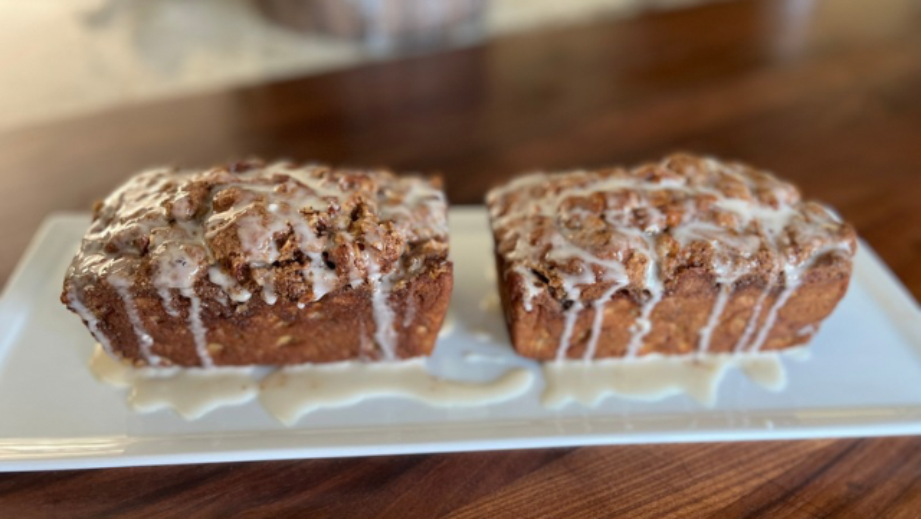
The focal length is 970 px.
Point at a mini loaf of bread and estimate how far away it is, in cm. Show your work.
Position in the image: (264, 265)
Opposite edges: (68, 273), (448, 262)
Apparent size = sqrt((448 - 68)**2 + (273 - 262)**2) = 380 px
Physical size ~ 14.0 cm
Distance = focal length * physical size / apparent size = 970 * 14.0 / 380 = 35.7 cm
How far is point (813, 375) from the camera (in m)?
0.38
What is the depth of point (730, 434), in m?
0.35
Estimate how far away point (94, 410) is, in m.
0.36
